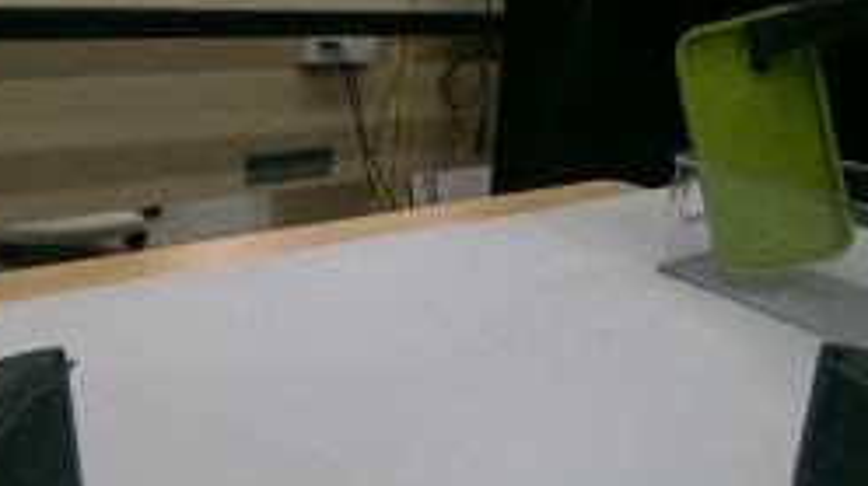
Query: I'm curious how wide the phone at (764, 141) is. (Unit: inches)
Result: Something like 3.2 in.
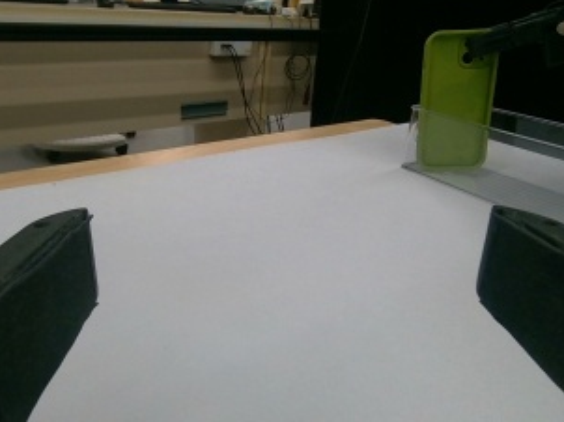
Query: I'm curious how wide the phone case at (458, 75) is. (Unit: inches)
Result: Something like 3.2 in.
